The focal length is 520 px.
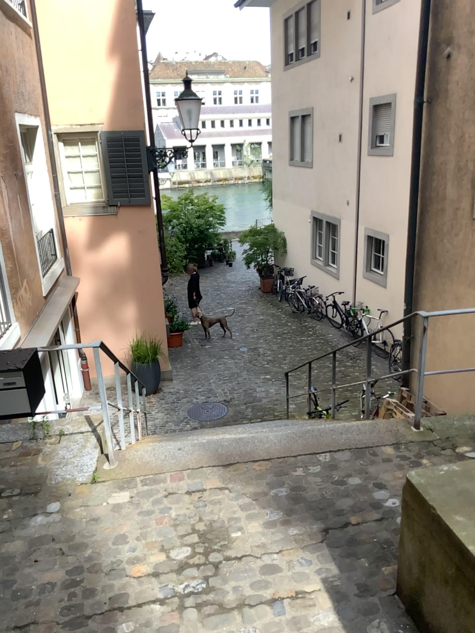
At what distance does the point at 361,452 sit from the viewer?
3602mm

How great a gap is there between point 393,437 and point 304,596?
1.56 m

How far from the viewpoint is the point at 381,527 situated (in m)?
2.87

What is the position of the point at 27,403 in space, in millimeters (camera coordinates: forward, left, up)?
(3084, 1231, -550)

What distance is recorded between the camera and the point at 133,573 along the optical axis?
8.68 feet

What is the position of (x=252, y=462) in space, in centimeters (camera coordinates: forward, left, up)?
(355, -11, -104)

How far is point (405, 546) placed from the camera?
7.44ft

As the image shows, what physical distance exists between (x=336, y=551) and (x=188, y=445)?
1405 mm

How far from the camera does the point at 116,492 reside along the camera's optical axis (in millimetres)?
3285

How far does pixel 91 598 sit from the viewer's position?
2.51 meters

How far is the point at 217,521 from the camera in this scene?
9.80ft

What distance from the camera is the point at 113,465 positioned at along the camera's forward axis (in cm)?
358

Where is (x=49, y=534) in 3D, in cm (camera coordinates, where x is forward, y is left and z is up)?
(295, 105, -127)

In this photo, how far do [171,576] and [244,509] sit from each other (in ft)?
2.02

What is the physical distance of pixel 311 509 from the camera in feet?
10.00
